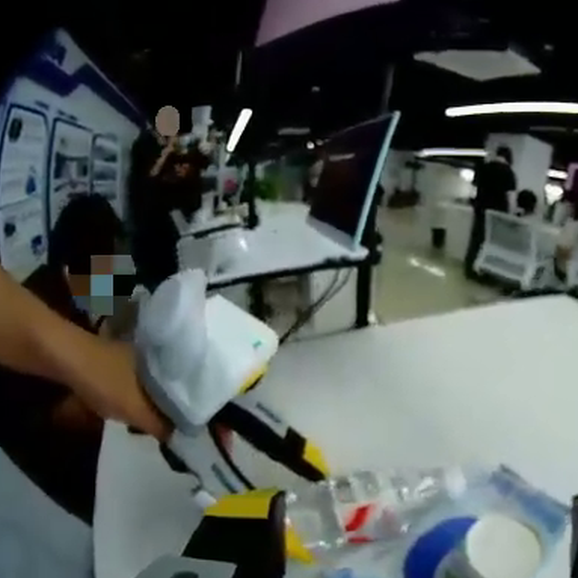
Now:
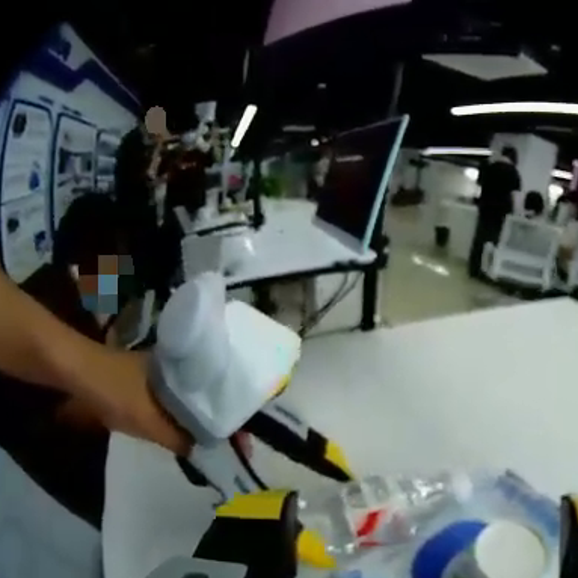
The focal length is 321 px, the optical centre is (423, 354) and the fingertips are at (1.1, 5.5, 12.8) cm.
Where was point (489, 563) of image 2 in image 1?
[480, 559]
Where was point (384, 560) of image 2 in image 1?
[374, 558]
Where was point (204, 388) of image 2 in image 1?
[184, 377]
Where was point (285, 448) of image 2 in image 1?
[266, 447]
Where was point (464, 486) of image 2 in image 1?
[457, 482]
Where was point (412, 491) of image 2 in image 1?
[403, 486]
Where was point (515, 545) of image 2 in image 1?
[507, 540]
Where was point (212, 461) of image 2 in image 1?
[192, 450]
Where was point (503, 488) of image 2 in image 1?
[497, 483]
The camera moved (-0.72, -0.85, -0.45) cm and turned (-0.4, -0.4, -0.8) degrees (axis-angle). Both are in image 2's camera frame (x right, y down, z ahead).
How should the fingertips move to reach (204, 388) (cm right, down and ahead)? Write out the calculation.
Same point in image 1: (184, 377)
Lens distortion: too large to triangulate
Depth ≈ 12.4 cm
Right of the camera ≈ -10.2 cm
Down from the camera ≈ 1.6 cm
Offset = (right, down, depth) − fingertips = (-10.2, 1.6, 12.4) − (1.1, 5.5, 12.8) = (-11.3, -3.9, -0.4) cm
Between the fingers? no
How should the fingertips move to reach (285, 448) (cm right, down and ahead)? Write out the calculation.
Same point in image 1: (266, 447)
Lens distortion: too large to triangulate
Depth ≈ 22.1 cm
Right of the camera ≈ -10.5 cm
Down from the camera ≈ 7.2 cm
Offset = (right, down, depth) − fingertips = (-10.5, 7.2, 22.1) − (1.1, 5.5, 12.8) = (-11.6, 1.7, 9.3) cm
Between the fingers? no
